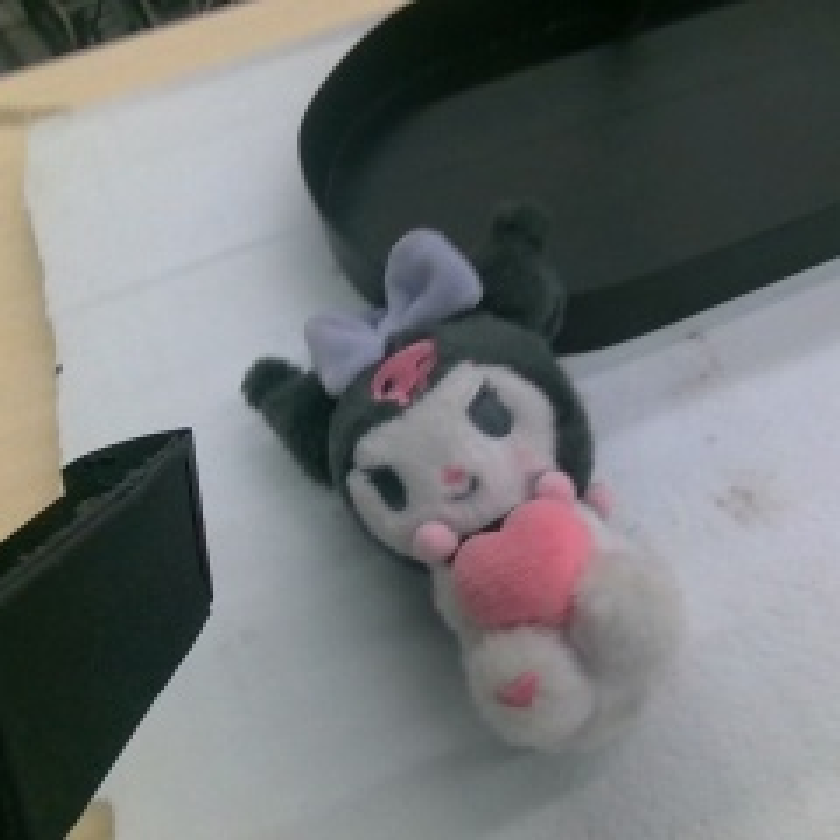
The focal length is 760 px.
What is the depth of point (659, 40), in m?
0.31
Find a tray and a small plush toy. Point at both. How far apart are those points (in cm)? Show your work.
Tray: pixel (729, 134), depth: about 27.9 cm
Small plush toy: pixel (432, 421), depth: about 16.8 cm
Gap in the image plane: about 14.6 cm
Depth gap = 27.9 - 16.8 = 11.1 cm
Total distance = sqrt(gap in the image plane^2 + depth gap^2) = sqrt(14.6^2 + 11.1^2) = 18.3 cm
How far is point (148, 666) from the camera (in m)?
0.08
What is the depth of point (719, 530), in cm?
20.8
